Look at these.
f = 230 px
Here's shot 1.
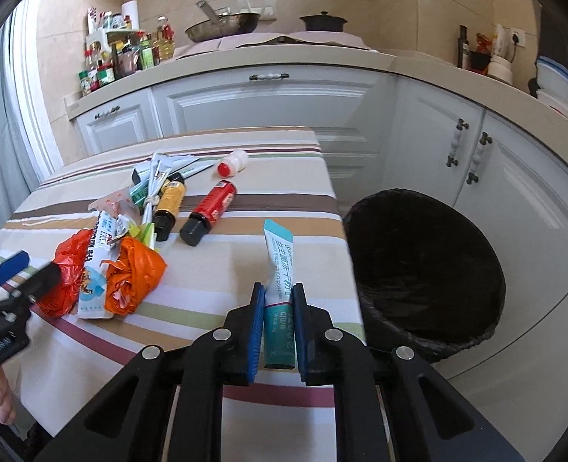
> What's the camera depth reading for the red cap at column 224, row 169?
26.3 cm.
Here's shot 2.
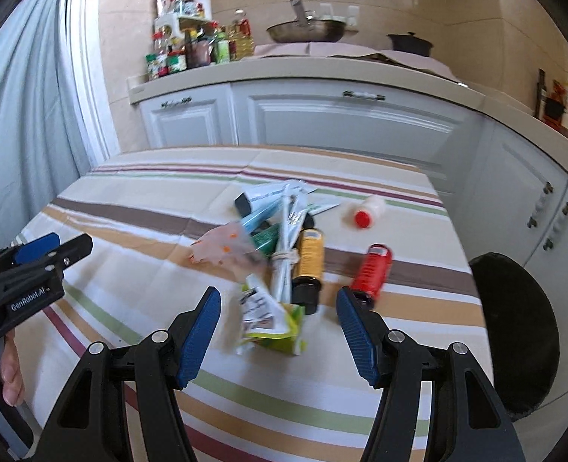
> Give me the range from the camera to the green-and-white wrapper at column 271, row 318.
About 12.2 cm.
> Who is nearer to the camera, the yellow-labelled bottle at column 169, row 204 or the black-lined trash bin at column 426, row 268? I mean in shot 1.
The yellow-labelled bottle is nearer the lens.
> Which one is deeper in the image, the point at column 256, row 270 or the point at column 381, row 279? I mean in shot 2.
The point at column 256, row 270 is deeper.
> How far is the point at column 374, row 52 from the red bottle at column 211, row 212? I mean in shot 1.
Close to 70.7 cm.
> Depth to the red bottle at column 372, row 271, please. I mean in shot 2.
Somewhere near 15.9 cm.
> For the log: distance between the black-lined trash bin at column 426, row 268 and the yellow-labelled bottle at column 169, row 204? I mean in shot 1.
The distance is about 44.0 cm.
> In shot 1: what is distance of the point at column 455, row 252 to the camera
Approximately 32.8 cm.
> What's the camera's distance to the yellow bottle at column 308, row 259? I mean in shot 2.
It's 17.1 cm away.
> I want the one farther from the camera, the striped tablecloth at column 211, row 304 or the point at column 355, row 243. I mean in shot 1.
That's the point at column 355, row 243.
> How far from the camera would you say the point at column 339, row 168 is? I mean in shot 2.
33.7 cm from the camera.
